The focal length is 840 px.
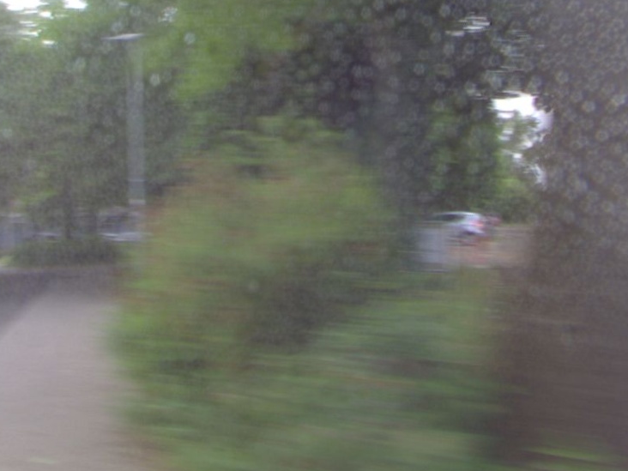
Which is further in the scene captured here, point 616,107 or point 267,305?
point 267,305

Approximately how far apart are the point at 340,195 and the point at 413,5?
8.61ft

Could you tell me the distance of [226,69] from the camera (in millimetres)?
3581

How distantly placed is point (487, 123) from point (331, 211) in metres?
12.4

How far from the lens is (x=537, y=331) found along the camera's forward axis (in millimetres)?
10369

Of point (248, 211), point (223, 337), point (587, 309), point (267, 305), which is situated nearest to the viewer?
point (587, 309)

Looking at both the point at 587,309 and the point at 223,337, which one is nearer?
the point at 587,309

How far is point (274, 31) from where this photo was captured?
337 cm

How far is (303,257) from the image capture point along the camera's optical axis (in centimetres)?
538

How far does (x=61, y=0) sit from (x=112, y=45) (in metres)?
14.6

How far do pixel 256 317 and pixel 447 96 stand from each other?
12777mm

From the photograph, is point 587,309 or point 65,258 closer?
point 587,309

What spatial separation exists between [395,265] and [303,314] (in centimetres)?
83

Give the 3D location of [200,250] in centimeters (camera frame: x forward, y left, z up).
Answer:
(547, 75, -9)

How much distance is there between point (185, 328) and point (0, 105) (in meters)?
13.8

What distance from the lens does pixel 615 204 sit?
2685 millimetres

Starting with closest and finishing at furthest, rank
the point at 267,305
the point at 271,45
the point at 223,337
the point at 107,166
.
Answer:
the point at 271,45 → the point at 267,305 → the point at 223,337 → the point at 107,166

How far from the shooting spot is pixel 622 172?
269 cm

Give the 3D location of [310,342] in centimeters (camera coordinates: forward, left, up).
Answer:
(553, 4, -67)

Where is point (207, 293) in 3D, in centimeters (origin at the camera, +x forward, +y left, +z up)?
(494, 64, -33)

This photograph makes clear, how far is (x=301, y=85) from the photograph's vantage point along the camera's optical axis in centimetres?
1528

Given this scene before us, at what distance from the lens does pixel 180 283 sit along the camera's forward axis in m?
5.60

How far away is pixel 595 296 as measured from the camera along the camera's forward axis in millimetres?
2681
